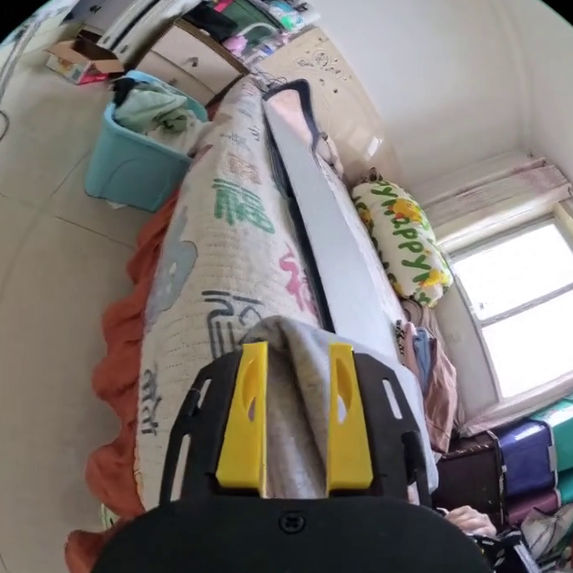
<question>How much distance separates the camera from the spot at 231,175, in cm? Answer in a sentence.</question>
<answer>From the lens, the spot at 231,175 is about 35.9 cm away.</answer>
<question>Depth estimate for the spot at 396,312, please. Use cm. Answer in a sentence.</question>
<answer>The spot at 396,312 sits 113.9 cm from the camera.</answer>
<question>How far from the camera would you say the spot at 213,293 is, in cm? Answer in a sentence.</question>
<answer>The estimated depth of the spot at 213,293 from the camera is 21.7 cm.</answer>
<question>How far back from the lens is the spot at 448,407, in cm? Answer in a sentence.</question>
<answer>The estimated depth of the spot at 448,407 from the camera is 64.1 cm.</answer>
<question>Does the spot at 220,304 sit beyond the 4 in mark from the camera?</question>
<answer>yep</answer>
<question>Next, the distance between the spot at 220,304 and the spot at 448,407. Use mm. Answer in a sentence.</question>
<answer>The segment joining the spot at 220,304 and the spot at 448,407 has a length of 875 mm.</answer>
